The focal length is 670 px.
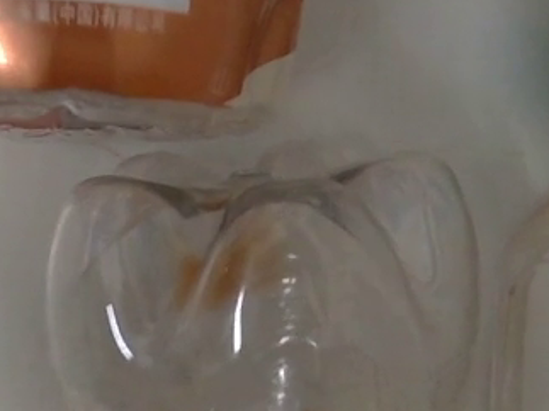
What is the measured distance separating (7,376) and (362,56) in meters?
0.09

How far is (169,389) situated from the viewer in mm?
122

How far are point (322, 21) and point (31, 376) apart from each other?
0.09 m

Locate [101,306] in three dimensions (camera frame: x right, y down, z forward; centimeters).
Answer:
(-3.2, 1.9, 12.0)

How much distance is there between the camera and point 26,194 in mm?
117

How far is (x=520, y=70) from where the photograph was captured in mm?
139

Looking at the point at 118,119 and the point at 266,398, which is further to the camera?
the point at 266,398

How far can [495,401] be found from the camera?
153 mm

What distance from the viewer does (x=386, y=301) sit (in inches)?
5.25

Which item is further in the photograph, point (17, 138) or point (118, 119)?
point (17, 138)

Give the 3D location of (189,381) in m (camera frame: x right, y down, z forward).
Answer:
(-0.016, 0.033, 0.122)

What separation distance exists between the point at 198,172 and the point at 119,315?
30 mm

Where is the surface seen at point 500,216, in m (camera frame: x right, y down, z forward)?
(0.045, 0.003, 0.144)

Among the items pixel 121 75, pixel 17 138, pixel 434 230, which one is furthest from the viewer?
pixel 434 230

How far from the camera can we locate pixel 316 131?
5.13 inches

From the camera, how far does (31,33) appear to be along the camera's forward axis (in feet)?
0.18

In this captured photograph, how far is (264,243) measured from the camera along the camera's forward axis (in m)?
0.12

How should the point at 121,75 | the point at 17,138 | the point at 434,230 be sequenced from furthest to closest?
the point at 434,230, the point at 17,138, the point at 121,75

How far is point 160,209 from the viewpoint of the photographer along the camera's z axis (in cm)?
12.1

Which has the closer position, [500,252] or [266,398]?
[266,398]

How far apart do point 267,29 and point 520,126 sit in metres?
0.09

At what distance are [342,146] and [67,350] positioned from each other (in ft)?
0.21
